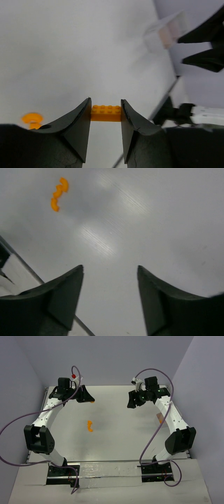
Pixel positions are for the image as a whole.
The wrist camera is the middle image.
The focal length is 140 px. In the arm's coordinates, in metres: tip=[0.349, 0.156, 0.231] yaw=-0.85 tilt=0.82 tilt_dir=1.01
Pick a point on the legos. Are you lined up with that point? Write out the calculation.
Legos: at (58, 193)
Where the gripper would land if lowered vertically: (138, 249)
Error right in the picture ~ -0.242 m
Error up in the picture ~ 0.165 m
Picture right, in the arm's axes = (cos(yaw), sin(yaw)) = (cos(-0.85), sin(-0.85)) = (0.660, -0.751)
Picture up, in the arm's axes = (-sin(yaw), cos(yaw)) = (0.751, 0.660)
Move = error right * picture right + error up * picture up = -0.242 * (0.660, -0.751) + 0.165 * (0.751, 0.660) = (-0.036, 0.291) m
New position = tip + move = (0.349, 0.156) + (-0.036, 0.291) = (0.313, 0.447) m
Length of the move = sqrt((-0.036)**2 + 0.291**2) = 0.293 m
Lined up (within 0.02 m)? 0.293 >= 0.02, so no
